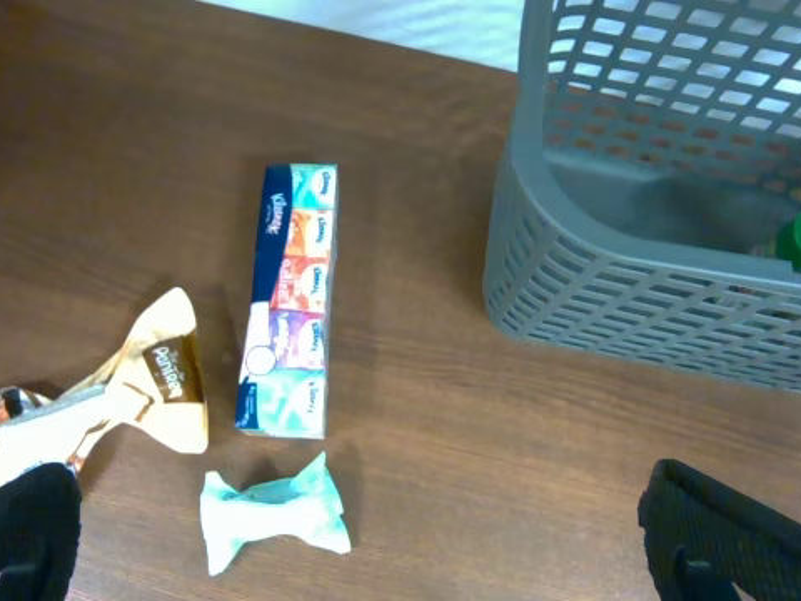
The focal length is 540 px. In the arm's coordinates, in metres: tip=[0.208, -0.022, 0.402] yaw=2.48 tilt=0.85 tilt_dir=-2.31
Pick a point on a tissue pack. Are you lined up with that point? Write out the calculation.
Tissue pack: at (284, 359)
Where the gripper would land if it went straight down: (342, 518)
Gap right in the picture ~ -0.055 m
Gap up in the picture ~ 0.128 m
Picture right, in the arm's axes = (cos(yaw), sin(yaw)) = (cos(2.48), sin(2.48)) = (-0.789, 0.614)
Picture up, in the arm's axes = (-sin(yaw), cos(yaw)) = (-0.614, -0.789)
Move = gap right * picture right + gap up * picture up = -0.055 * (-0.789, 0.614) + 0.128 * (-0.614, -0.789) = (-0.035, -0.135) m
Target = tip + move = (0.208, -0.022) + (-0.035, -0.135) = (0.173, -0.157) m
Length of the move = sqrt((-0.035)**2 + (-0.135)**2) = 0.139 m
Lined up (within 0.02 m)? 0.139 >= 0.02, so no
